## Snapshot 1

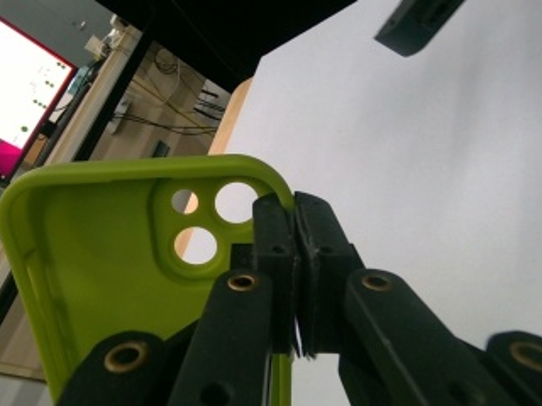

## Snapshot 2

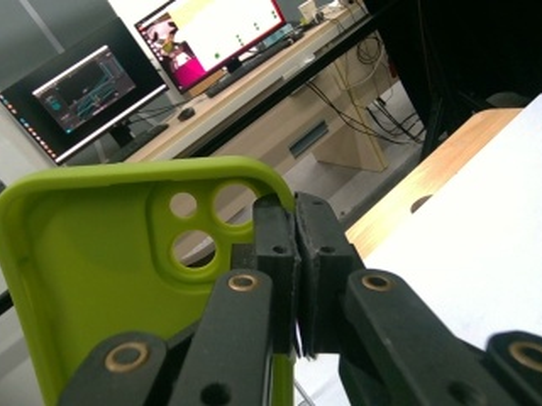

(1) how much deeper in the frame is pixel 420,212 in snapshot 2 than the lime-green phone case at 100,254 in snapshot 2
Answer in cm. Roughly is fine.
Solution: 40
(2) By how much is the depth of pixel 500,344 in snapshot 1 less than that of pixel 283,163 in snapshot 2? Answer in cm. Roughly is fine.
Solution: 158
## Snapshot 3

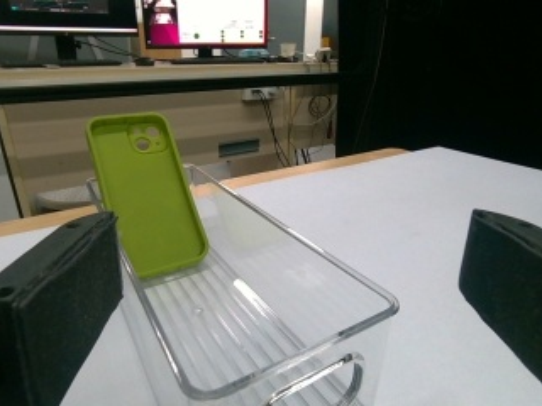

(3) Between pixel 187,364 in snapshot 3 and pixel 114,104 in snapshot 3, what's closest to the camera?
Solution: pixel 187,364 in snapshot 3
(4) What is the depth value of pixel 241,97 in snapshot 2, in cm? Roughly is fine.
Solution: 143
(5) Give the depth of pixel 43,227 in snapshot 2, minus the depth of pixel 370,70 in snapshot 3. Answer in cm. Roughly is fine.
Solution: -144
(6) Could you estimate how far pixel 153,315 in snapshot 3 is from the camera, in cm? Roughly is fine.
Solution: 15
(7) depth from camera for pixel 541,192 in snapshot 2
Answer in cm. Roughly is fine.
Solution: 44
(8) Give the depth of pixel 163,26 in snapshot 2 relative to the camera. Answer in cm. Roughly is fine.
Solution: 162
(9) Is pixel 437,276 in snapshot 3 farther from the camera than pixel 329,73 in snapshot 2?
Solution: No.
